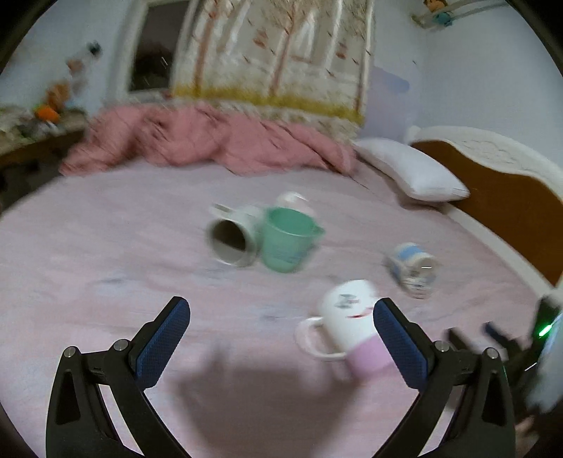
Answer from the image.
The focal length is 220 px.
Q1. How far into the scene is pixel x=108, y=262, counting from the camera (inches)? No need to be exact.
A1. That's 11 inches.

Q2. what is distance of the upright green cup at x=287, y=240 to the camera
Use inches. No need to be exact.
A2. 13 inches, roughly.

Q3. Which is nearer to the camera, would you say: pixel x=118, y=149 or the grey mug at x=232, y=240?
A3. Closer: the grey mug at x=232, y=240

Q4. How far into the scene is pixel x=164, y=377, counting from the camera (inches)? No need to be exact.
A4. That's 6 inches.

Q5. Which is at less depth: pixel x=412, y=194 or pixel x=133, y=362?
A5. That's pixel x=133, y=362.

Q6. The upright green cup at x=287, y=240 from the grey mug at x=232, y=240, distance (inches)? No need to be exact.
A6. Roughly 5 inches in a straight line.

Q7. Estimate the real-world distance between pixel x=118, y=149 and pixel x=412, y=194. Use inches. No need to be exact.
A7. Straight line: 49 inches.

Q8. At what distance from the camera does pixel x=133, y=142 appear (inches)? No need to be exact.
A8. The depth is 31 inches.

